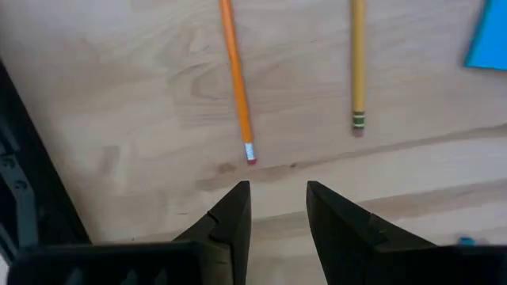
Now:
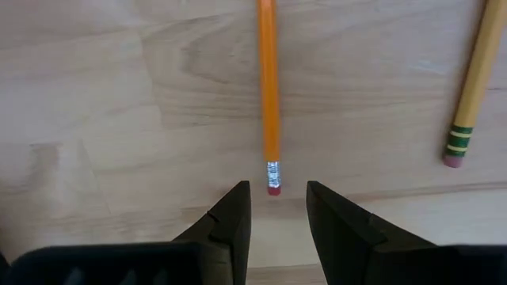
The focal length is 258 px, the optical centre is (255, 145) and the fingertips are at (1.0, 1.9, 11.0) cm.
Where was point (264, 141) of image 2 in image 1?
[242, 131]
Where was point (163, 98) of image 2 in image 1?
[181, 112]
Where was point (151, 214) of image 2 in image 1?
[177, 187]
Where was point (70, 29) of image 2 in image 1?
[125, 78]
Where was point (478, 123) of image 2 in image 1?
[369, 108]
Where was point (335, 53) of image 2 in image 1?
[276, 76]
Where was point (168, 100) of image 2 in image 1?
[184, 113]
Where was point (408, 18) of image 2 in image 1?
[312, 53]
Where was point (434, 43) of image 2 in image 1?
[330, 65]
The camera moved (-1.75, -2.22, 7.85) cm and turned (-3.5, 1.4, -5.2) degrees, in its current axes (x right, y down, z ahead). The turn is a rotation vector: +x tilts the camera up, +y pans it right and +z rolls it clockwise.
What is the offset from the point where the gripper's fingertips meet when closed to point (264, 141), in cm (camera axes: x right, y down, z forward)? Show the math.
Same point in image 1: (242, 131)
Lens distortion: small
With the camera's turn undone = (242, 131) rotated by (3.5, -1.4, 5.2) degrees = (238, 114)
Disparity in y = 114 - 141 = -27 px
Pixels from centre = 114 - 145 = -31 px
Depth = (focal length * move down - pixels from centre * move ahead) / disparity = (258 * (-2.22) - (-31) * 7.85) / (-27) = (-572.76 - (-243.35)) / (-27) = -329.41 / (-27) = 12.2 cm
Right of the camera = (x - centre x) * depth / focal length = (264 - 255) * 12.2 / 258 = 0.4 cm
Down from the camera = (y - centre y) * depth / focal length = (141 - 145) * 12.2 / 258 = -0.2 cm
From the fingertips = (right, down, depth) - fingertips = (0.4, -0.2, 12.2) - (1.0, 1.9, 11.0) = (-0.6, -2.1, 1.2) cm
Would the fingertips close on that exact spot? no
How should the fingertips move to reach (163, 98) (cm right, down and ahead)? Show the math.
Same point in image 1: (181, 112)
Lens distortion: small
With the camera's turn undone = (181, 112) rotated by (3.5, -1.4, 5.2) degrees = (177, 89)
Disparity in x = 177 - 163 = 14 px
Pixels from centre = 177 - 255 = -78 px
Depth = (focal length * move right - pixels from centre * move ahead) / disparity = (258 * (-1.75) - (-78) * 7.85) / 14 = (-451.5 - (-612.3)) / 14 = 160.8 / 14 = 11.5 cm
Right of the camera = (x - centre x) * depth / focal length = (163 - 255) * 11.5 / 258 = -4.1 cm
Down from the camera = (y - centre y) * depth / focal length = (98 - 145) * 11.5 / 258 = -2.1 cm
From the fingertips = (right, down, depth) - fingertips = (-4.1, -2.1, 11.5) - (1.0, 1.9, 11.0) = (-5.1, -4.0, 0.5) cm
Would the fingertips close on that exact spot? no
